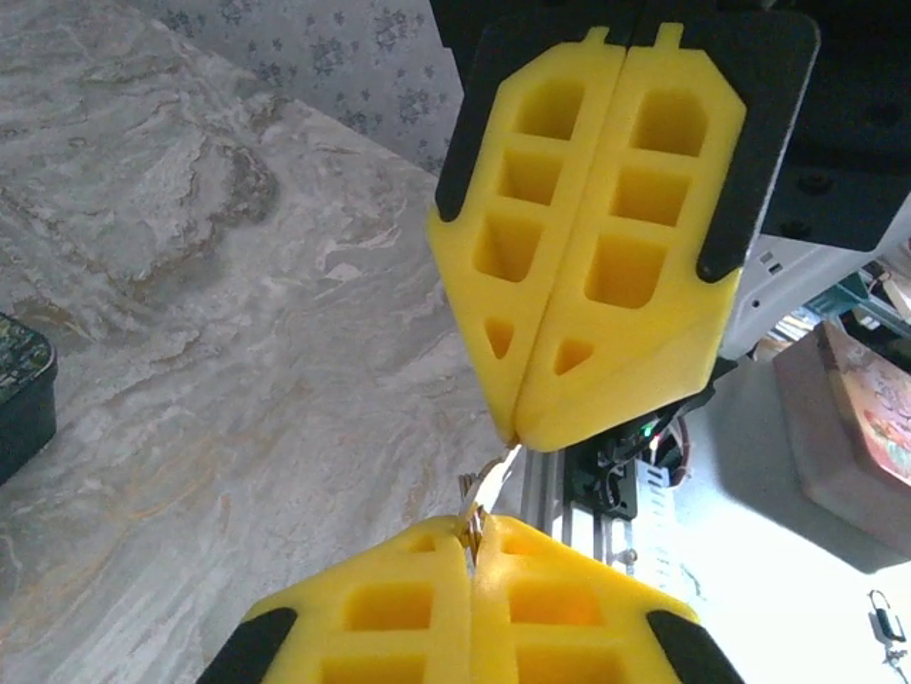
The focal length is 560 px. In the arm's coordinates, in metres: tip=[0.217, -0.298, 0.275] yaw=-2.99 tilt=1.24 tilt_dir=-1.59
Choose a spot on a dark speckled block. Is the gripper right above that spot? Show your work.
Dark speckled block: at (22, 392)
Spot straight below the gripper: below the image
Gap right in the image ≈ -0.140 m
Gap up in the image ≈ 0.116 m
Image right, in the arm's axes = (cos(yaw), sin(yaw)) = (cos(-2.99), sin(-2.99)) = (-0.989, -0.151)
Image up, in the arm's axes = (-sin(yaw), cos(yaw)) = (0.151, -0.989)
Move = gap right × image right + gap up × image up = -0.140 × (-0.989, -0.151) + 0.116 × (0.151, -0.989) = (0.156, -0.094) m
Goal = tip + move = (0.217, -0.298) + (0.156, -0.094) = (0.373, -0.392) m
Distance to move = √(0.156² + (-0.094)²) = 0.182 m
Lined up (within 0.02 m)? 0.182 ≥ 0.02, so no
